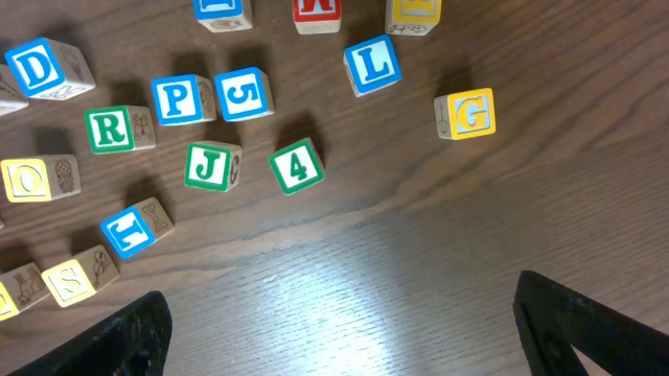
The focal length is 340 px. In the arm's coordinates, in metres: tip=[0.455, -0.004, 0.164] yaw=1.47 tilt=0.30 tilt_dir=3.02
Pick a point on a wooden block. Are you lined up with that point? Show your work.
Wooden block: at (40, 178)
Spot straight below the gripper: (331, 202)
Gap right in the picture ~ -0.200 m
Gap up in the picture ~ 0.021 m
Picture right, in the arm's axes = (cos(yaw), sin(yaw)) = (cos(1.47), sin(1.47)) = (0.101, 0.995)
Picture up, in the arm's axes = (-sin(yaw), cos(yaw)) = (-0.995, 0.101)
Move = gap right * picture right + gap up * picture up = -0.200 * (0.101, 0.995) + 0.021 * (-0.995, 0.101) = (-0.041, -0.197) m
Goal = tip + move = (0.455, -0.004) + (-0.041, -0.197) = (0.414, -0.201) m
Distance to move = sqrt((-0.041)**2 + (-0.197)**2) = 0.201 m
Lined up (within 0.02 m)? 0.201 >= 0.02, so no
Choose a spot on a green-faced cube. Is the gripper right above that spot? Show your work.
Green-faced cube: at (119, 125)
Spot straight below the gripper: (331, 202)
Gap right in the picture ~ -0.141 m
Gap up in the picture ~ 0.056 m
Picture right, in the arm's axes = (cos(yaw), sin(yaw)) = (cos(1.47), sin(1.47)) = (0.101, 0.995)
Picture up, in the arm's axes = (-sin(yaw), cos(yaw)) = (-0.995, 0.101)
Move = gap right * picture right + gap up * picture up = -0.141 * (0.101, 0.995) + 0.056 * (-0.995, 0.101) = (-0.070, -0.135) m
Goal = tip + move = (0.455, -0.004) + (-0.070, -0.135) = (0.385, -0.139) m
Distance to move = sqrt((-0.070)**2 + (-0.135)**2) = 0.152 m
Lined up (within 0.02 m)? 0.152 >= 0.02, so no
